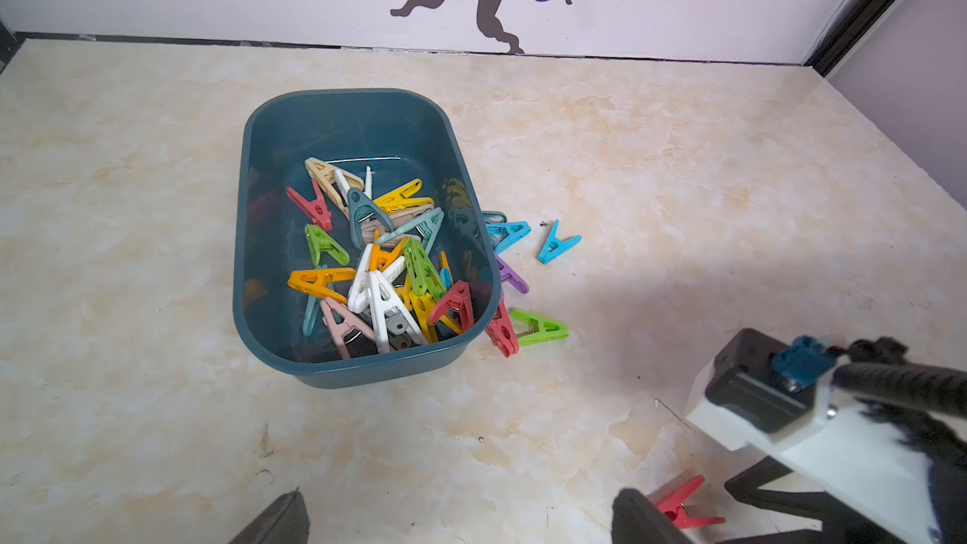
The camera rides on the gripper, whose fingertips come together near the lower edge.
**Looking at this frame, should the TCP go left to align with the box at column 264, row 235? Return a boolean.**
True

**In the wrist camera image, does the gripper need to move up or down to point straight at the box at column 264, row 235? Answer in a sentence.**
For the jaws to point directly at the box at column 264, row 235, the camera frame direction is up.

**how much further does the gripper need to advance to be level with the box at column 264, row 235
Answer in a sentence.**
Depth-wise, along the approach, the box at column 264, row 235 lies in front of the fingers by 19.7 centimeters.

